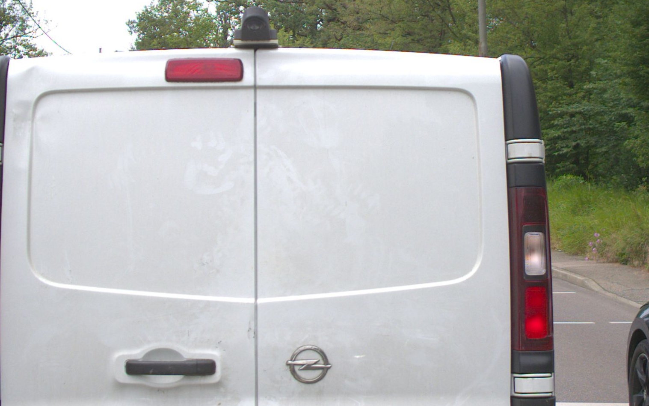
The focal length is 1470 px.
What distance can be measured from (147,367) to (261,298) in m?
0.39

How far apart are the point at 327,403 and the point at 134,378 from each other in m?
0.57

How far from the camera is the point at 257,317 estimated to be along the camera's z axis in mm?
4266

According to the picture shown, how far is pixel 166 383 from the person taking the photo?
13.9 feet

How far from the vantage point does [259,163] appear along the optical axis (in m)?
4.33

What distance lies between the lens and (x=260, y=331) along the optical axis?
14.0 ft

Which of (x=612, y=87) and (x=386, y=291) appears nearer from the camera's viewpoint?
(x=386, y=291)

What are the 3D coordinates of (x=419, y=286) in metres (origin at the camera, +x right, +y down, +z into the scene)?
(0.28, 0.24, 4.29)

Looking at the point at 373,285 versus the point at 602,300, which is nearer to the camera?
the point at 373,285

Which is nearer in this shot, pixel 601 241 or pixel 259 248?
pixel 259 248

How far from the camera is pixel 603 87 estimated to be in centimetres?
3862

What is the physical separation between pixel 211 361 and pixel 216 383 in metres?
0.07

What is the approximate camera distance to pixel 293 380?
4.25m

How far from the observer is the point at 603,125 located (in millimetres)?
40155

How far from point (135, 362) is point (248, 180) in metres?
0.62

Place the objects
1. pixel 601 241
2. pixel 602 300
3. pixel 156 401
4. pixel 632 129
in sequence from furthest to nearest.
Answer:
pixel 632 129, pixel 601 241, pixel 602 300, pixel 156 401

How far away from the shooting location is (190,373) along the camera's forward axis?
167 inches

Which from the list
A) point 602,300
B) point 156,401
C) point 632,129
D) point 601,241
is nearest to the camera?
point 156,401

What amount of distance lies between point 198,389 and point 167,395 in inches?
3.9

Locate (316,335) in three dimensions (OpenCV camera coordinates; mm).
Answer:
(-23, 382, 4255)

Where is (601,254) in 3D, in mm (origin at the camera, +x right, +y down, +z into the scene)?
(4973, 920, 26367)

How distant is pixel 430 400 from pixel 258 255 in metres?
0.65

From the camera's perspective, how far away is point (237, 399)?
14.0ft
